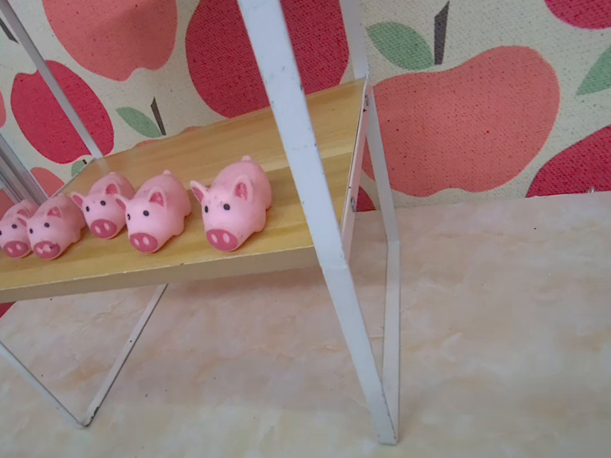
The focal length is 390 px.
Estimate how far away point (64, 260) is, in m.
0.26
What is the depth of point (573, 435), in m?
0.23
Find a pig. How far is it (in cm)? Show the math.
Pixel: (237, 201)
Endpoints: (203, 220), (270, 187)
Apparent size = sqrt((270 - 203)^2 + (220 - 187)^2) = 75 px
Actual size ≈ 3.6 cm
Distance = focal length * actual size / apparent size = 390 * 3.6 / 75 = 18.7 cm
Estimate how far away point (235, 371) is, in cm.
35.5
